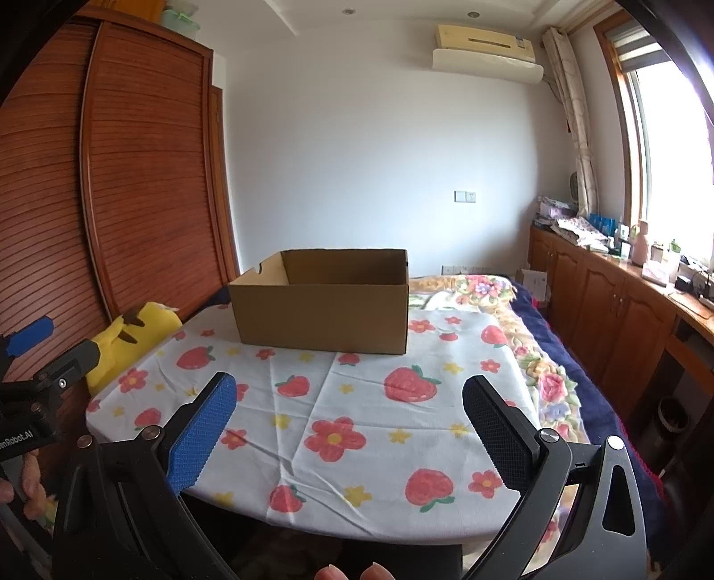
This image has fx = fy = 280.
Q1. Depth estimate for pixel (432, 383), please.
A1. 36.7 cm

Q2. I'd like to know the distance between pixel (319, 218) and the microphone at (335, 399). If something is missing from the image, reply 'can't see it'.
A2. can't see it

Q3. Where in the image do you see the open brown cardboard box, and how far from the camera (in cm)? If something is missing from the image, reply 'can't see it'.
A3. (324, 307), 42.4 cm

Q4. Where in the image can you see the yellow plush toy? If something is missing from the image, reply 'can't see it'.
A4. (130, 330)

